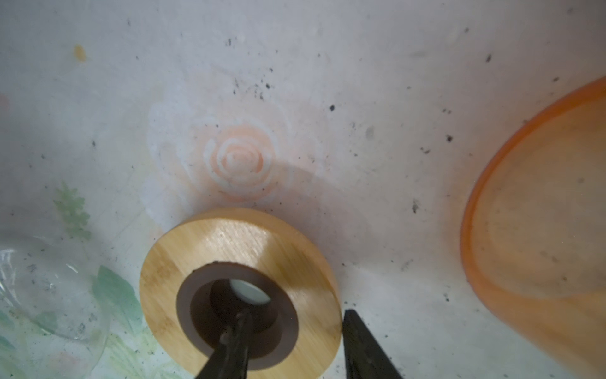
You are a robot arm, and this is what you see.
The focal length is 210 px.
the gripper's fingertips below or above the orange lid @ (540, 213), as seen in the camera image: below
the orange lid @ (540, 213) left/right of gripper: right
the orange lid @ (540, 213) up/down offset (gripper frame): up by 1.6 in
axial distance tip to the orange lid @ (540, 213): 0.8 in
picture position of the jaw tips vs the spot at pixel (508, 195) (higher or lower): lower
